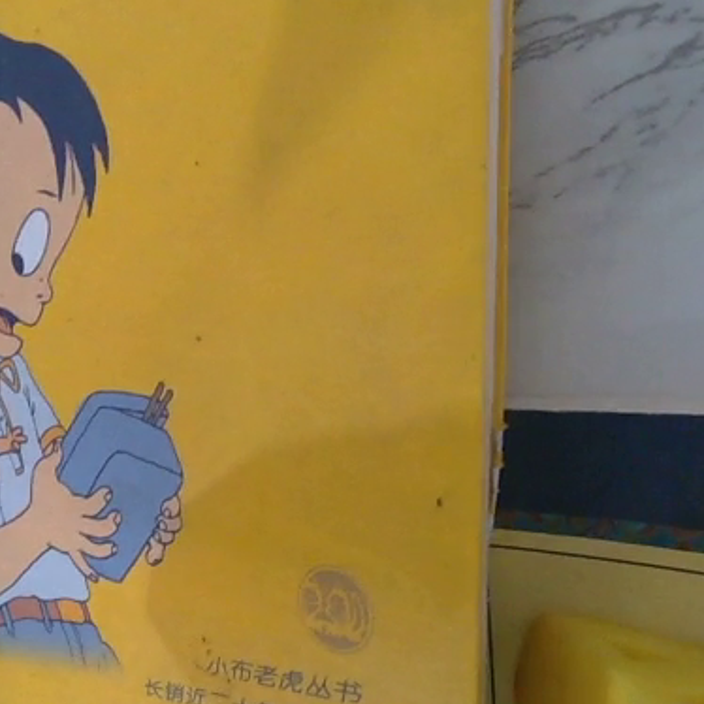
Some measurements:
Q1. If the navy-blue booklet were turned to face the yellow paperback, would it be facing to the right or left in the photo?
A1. left

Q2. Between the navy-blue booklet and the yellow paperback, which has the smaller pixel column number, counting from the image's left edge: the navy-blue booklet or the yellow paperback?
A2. the yellow paperback

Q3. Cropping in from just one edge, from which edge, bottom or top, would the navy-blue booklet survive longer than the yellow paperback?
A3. top

